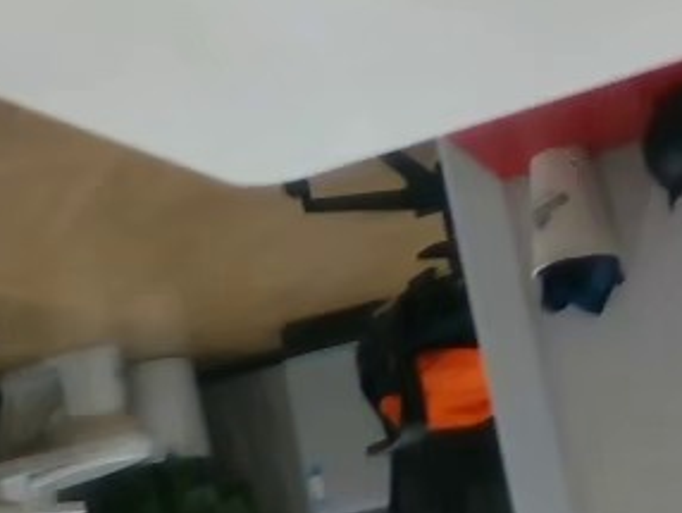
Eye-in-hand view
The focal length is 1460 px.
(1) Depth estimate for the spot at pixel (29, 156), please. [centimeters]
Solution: Around 343.7 centimeters.
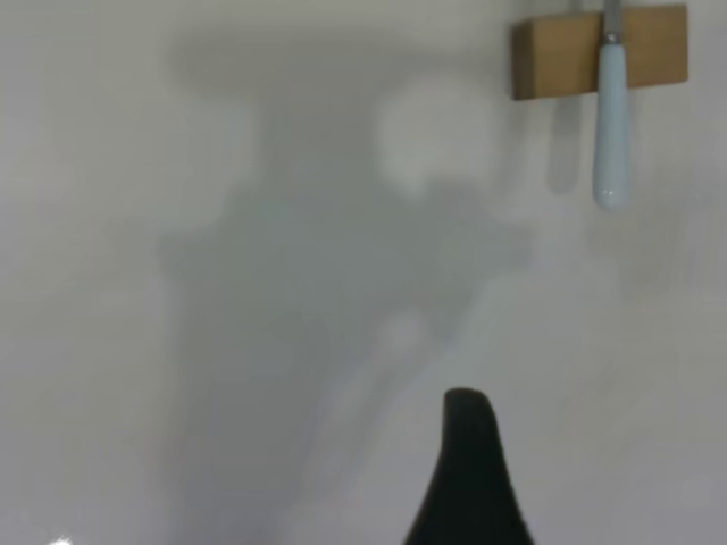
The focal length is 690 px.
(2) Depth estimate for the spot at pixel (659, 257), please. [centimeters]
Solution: Around 33.3 centimeters.
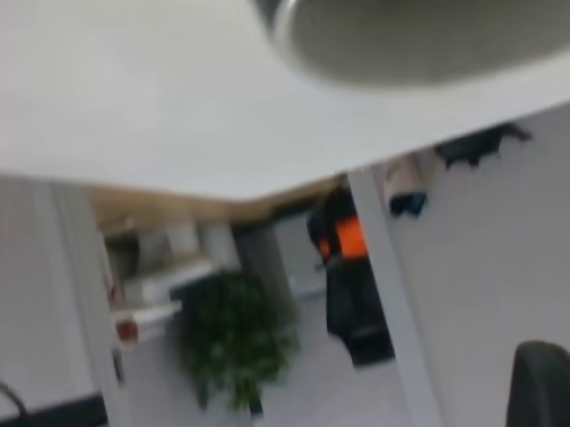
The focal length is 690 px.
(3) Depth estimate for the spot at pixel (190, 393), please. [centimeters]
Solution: Around 728.8 centimeters.
